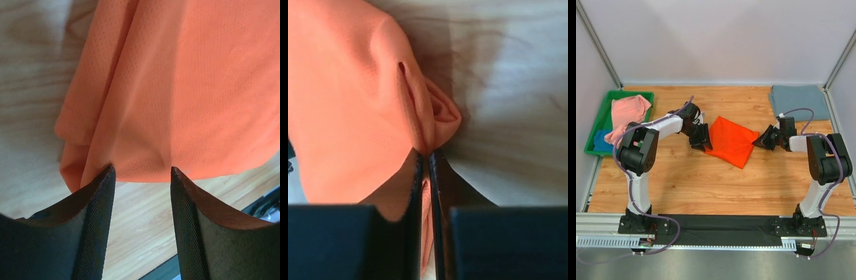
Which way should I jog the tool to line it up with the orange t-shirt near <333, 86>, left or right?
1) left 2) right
1
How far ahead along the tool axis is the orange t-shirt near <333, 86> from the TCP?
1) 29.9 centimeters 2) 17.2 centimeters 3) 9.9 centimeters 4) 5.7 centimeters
4
